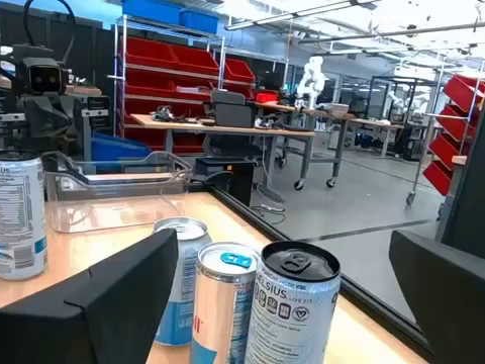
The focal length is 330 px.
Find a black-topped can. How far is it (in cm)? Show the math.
Location: (297, 283)
Endpoints: (253, 300), (334, 310)
Size in the image = sqrt((334 - 253)^2 + (310 - 300)^2) = 82 px
Physical size: about 5.4 cm
Depth = focal length * physical size / size in the image = 330 * 5.4 / 82 = 21.7 cm
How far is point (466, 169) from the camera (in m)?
1.18
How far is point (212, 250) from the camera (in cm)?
26.5
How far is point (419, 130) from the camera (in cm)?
520.9
